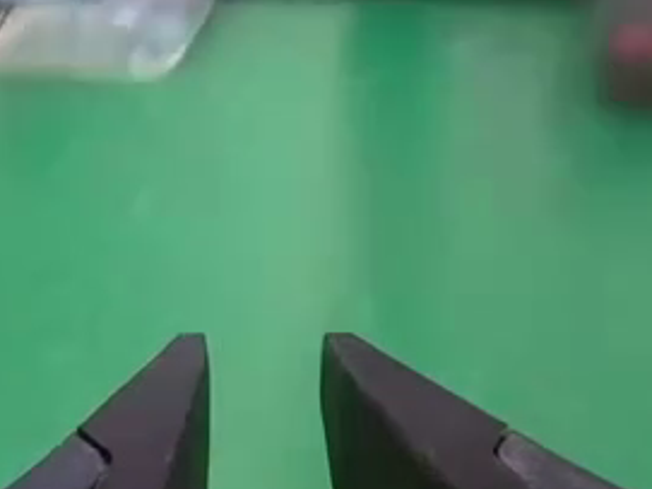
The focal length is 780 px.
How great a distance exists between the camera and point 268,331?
1.176 feet

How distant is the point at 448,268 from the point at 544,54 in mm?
200

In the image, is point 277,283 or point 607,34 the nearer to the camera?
point 277,283

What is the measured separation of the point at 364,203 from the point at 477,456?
1.143 feet

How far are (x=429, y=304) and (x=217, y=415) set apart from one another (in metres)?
0.110

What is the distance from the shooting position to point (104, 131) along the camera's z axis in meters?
0.476

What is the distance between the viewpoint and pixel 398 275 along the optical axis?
38.3 centimetres

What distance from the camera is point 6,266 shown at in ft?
1.286

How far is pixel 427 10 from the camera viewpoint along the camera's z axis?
0.564 metres

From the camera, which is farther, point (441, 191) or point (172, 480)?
point (441, 191)

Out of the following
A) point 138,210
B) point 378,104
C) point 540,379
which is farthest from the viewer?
point 378,104

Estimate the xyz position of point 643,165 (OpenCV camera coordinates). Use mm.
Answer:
(161, -41, 435)

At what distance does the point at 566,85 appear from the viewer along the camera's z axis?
0.490 metres

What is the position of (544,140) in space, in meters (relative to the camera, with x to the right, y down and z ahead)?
(0.118, -0.057, 0.453)

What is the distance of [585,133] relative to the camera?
457mm

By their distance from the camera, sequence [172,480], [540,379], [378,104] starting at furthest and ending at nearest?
[378,104] → [540,379] → [172,480]

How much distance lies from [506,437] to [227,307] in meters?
0.299

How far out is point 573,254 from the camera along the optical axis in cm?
39.0

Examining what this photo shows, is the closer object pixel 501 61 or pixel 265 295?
pixel 265 295

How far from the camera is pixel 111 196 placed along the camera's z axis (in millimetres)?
430

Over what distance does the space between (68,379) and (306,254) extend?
0.430 feet

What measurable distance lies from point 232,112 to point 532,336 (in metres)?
0.231

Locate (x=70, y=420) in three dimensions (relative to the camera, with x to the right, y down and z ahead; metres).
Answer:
(-0.110, 0.076, 0.324)
